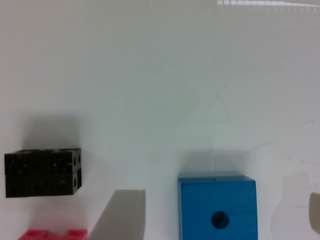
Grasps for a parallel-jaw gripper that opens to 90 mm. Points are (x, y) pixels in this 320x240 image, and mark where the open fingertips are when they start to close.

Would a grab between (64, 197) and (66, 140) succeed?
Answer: Yes

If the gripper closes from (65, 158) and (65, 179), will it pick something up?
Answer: No

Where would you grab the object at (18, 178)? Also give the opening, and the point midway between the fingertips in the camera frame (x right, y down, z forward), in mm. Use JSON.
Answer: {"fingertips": [[48, 138], [49, 200]], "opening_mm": 60, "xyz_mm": [-107, 48, 296]}

